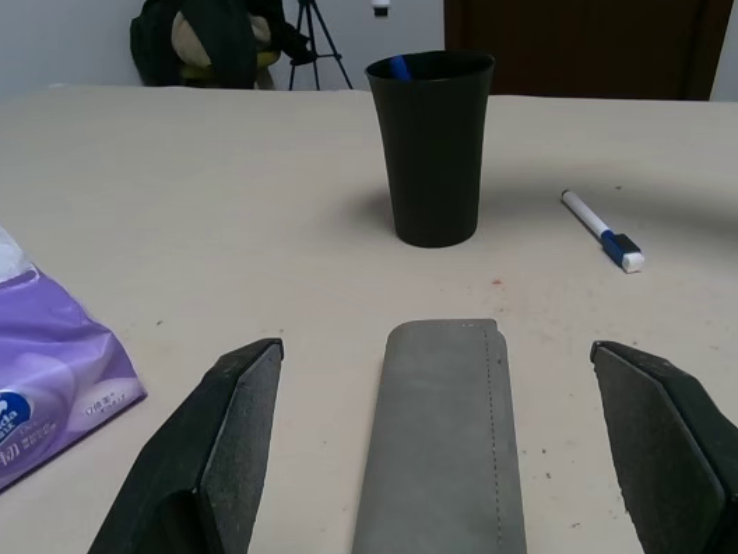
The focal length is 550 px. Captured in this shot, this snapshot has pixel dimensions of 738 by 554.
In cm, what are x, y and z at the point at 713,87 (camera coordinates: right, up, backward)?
(128.9, 70.8, -202.2)

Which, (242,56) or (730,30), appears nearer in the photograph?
(242,56)

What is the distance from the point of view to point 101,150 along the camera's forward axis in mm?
656

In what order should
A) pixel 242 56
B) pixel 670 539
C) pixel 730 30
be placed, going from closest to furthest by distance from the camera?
pixel 670 539
pixel 242 56
pixel 730 30

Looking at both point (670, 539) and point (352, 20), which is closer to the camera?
point (670, 539)

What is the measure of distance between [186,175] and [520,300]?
37.5 centimetres

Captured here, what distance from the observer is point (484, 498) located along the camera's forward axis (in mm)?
183

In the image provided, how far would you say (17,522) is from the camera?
228mm

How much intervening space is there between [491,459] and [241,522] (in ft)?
0.417

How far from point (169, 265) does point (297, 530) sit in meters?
0.250

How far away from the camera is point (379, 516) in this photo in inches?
7.18

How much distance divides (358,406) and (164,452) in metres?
0.186

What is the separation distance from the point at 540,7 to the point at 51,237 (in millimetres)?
2091

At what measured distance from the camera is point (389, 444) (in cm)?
20.8

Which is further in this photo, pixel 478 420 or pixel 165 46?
pixel 165 46

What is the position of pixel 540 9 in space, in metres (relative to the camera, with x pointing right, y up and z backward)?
(0.647, 1.009, -2.075)

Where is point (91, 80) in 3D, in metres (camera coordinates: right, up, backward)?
(-0.804, 0.569, -1.627)

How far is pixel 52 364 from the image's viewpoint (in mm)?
242

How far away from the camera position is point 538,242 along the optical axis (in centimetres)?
37.4

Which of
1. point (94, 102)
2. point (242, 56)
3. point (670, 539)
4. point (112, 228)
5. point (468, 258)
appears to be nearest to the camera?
point (670, 539)

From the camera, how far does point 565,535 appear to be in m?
0.195

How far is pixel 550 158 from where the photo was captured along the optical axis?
1.625 ft

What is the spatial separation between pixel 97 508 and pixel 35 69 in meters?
1.593
